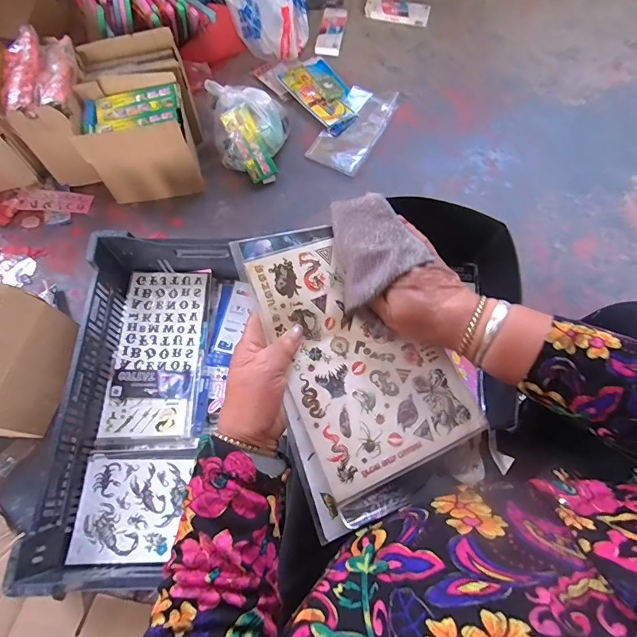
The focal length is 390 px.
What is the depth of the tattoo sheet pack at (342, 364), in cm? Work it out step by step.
Endpoints: (311, 228), (399, 507)
Physical size ≈ 27.5 cm
Apparent size = √((399 − 311)² + (507 − 228)²) = 293 px
Distance = focal length × physical size / apparent size = 390 × 27.5 / 293 = 36.6 cm
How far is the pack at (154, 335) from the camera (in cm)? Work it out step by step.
Endpoints: (172, 273), (152, 398)
Physical size ≈ 26.3 cm
Apparent size = √((172 − 152)² + (398 − 273)²) = 127 px
Distance = focal length × physical size / apparent size = 390 × 26.3 / 127 = 80.8 cm
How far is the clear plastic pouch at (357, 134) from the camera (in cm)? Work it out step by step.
Endpoints: (394, 92), (338, 171)
Physical size ≈ 28.1 cm
Apparent size = √((394 − 338)² + (171 − 92)²) = 97 px
Distance = focal length × physical size / apparent size = 390 × 28.1 / 97 = 113.0 cm
